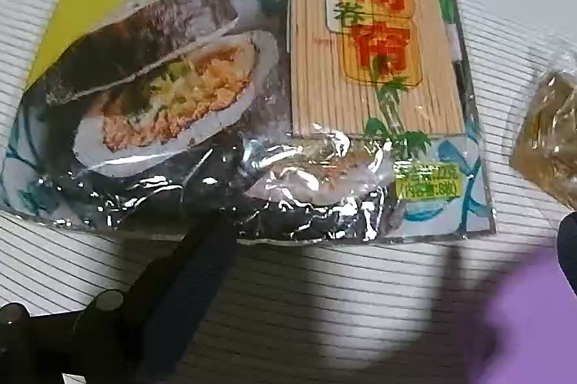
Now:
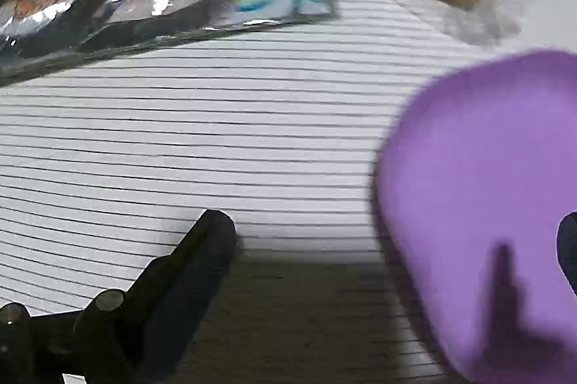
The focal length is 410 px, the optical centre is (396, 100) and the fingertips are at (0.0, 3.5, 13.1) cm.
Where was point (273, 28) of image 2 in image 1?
[439, 241]
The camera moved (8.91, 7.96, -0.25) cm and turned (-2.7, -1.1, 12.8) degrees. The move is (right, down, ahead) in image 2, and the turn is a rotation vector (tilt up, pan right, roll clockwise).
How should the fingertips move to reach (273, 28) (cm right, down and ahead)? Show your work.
In image 1: (439, 241)
Lens distortion: small
Corrected for the turn = (439, 241) rotated by (2.7, 1.1, -12.8) degrees = (474, 207)
Shift in x = 474 - 273 = 201 px
Pixels from centre = 474 - 396 = 78 px
Depth = (focal length * move right - pixels from centre * move ahead) / shift = (410 * 8.91 - 78 * (-0.25)) / 201 = (3653.1 - (-19.5)) / 201 = 3672.6 / 201 = 18.3 cm
Right of the camera: about -5.8 cm
Down from the camera: about -3.4 cm
From the fingertips = (right, down, depth) - fingertips = (-5.8, -3.4, 18.3) - (0.0, 3.5, 13.1) = (-5.8, -6.9, 5.2) cm
Is that point where the fingertips would close? no
